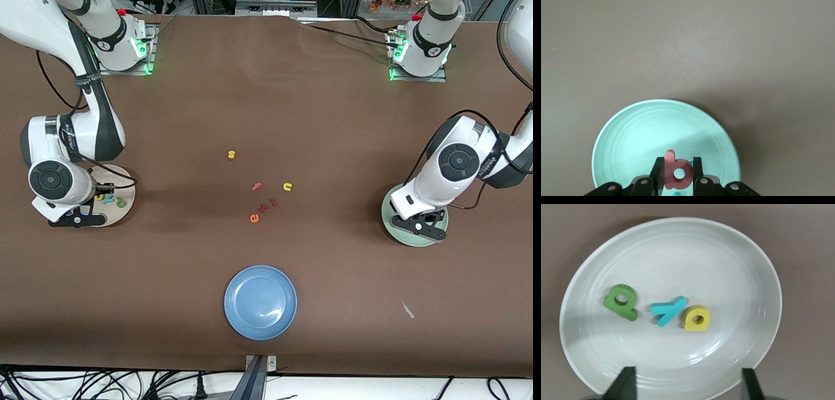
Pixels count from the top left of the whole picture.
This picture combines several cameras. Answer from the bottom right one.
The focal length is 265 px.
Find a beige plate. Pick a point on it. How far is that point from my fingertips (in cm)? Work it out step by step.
Where the fingertips would meet: pixel (690, 380), depth ≈ 16.4 cm
Beige plate: pixel (726, 263), depth ≈ 24.3 cm
Ahead = object depth - fingertip depth = 24.3 - 16.4 = 7.9 cm
Right of the fingertips ≈ 2.8 cm
Down from the fingertips ≈ -7.9 cm
Total distance = √(ahead² + right² + down²) = √(7.9² + 2.8² + (-7.9)²) = 11.5 cm
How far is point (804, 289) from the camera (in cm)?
28.7
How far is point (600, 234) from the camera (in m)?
0.21
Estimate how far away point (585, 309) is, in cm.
22.3
